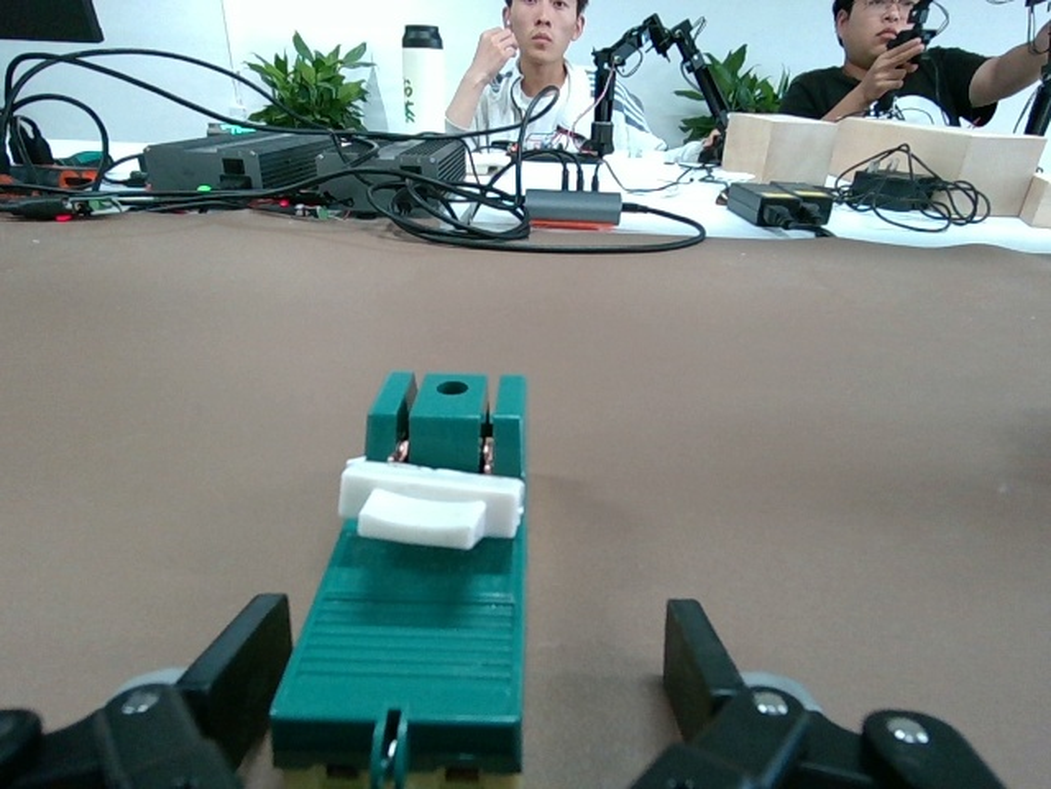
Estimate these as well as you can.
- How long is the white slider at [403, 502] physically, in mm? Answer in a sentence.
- Measured end to end, the white slider at [403, 502] is approximately 38 millimetres.
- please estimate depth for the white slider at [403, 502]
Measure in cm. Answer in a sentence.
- Along the camera's viewing axis, the white slider at [403, 502] is 13.2 centimetres out.
